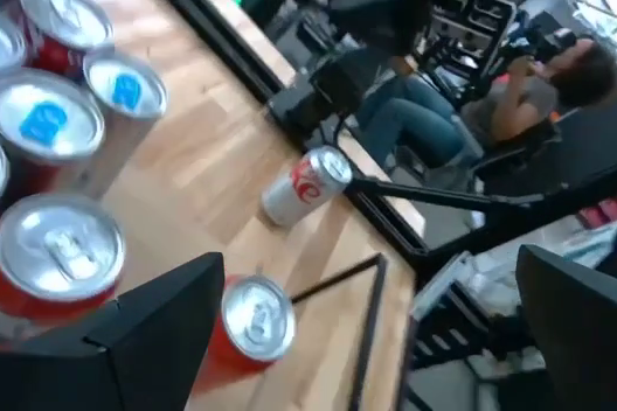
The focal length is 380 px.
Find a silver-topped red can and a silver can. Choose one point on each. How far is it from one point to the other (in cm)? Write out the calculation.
Silver-topped red can: at (41, 278), depth ~ 16.8 cm
Silver can: at (318, 178), depth ~ 47.1 cm
Offset in the image plane ~ 13.7 cm
Depth offset = 47.1 - 16.8 = 30.3 cm
Total distance = sqrt(offset in the image plane**2 + depth offset**2) = sqrt(13.7**2 + 30.3**2) = 33.3 cm
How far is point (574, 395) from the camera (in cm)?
8.4
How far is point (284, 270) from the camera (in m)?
0.51
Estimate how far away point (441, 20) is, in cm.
28.2
